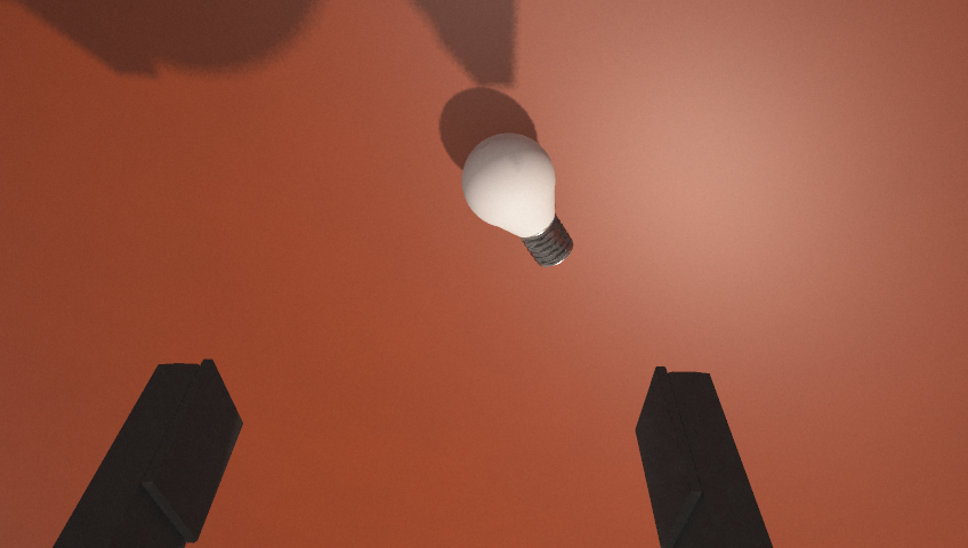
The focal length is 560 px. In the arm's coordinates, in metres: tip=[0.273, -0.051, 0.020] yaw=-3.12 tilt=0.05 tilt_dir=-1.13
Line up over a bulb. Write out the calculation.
Bulb: pixel (517, 194)
Going straight down, the gripper lands at: (462, 187)
Gap right in the image ≈ 0.017 m
Gap up in the image ≈ 0.014 m
Image right, in the arm's axes = (cos(yaw), sin(yaw)) = (cos(-3.12), sin(-3.12)) = (-1.000, -0.022)
Image up, in the arm's axes = (-sin(yaw), cos(yaw)) = (0.022, -1.000)
Move = gap right * image right + gap up * image up = 0.017 * (-1.000, -0.022) + 0.014 * (0.022, -1.000) = (-0.017, -0.014) m
Goal = tip + move = (0.273, -0.051) + (-0.017, -0.014) = (0.256, -0.065) m
Length of the move = sqrt((-0.017)^2 + (-0.014)^2) = 0.022 m
Lined up to begin with (within 0.02 m)? 0.022 >= 0.02, so no
